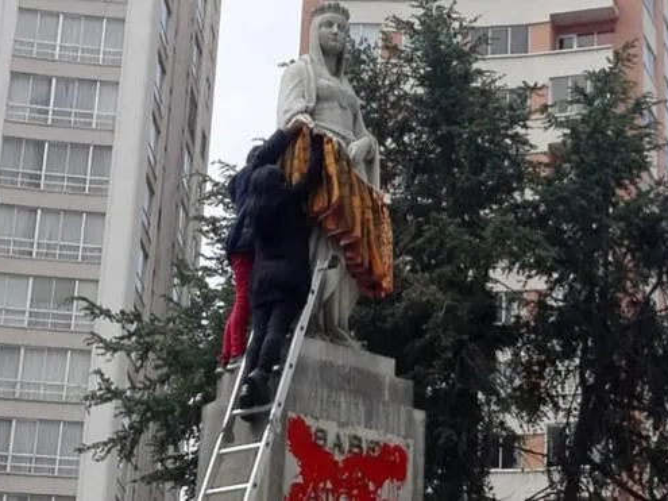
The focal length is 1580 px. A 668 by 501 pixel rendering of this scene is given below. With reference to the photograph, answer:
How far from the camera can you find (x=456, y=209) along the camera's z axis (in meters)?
23.1

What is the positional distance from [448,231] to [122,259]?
2562 centimetres

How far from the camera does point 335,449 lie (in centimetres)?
1047

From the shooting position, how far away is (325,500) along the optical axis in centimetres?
1033

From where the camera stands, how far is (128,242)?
46.0 meters

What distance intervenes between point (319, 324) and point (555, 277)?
1244 centimetres

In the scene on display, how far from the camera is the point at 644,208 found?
920 inches

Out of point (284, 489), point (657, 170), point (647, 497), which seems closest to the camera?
point (284, 489)

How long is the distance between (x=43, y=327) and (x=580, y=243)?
988 inches

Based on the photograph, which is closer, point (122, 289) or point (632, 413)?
point (632, 413)

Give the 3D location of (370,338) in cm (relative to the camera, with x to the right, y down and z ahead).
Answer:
(49, 119, 2138)

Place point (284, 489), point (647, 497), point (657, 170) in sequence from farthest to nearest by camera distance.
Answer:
1. point (657, 170)
2. point (647, 497)
3. point (284, 489)

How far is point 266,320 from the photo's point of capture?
10.7m

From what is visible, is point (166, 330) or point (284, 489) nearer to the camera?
point (284, 489)

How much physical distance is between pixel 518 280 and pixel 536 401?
197 cm

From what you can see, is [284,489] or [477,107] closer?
[284,489]

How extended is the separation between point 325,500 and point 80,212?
36.9 meters

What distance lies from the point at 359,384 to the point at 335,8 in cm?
282

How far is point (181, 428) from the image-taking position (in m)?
21.3

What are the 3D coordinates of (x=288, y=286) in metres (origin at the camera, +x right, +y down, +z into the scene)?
(-0.31, 0.25, 10.70)

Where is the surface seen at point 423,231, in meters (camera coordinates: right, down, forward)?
(1.25, -0.27, 22.20)

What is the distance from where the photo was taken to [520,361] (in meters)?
22.9

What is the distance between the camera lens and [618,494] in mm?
24204
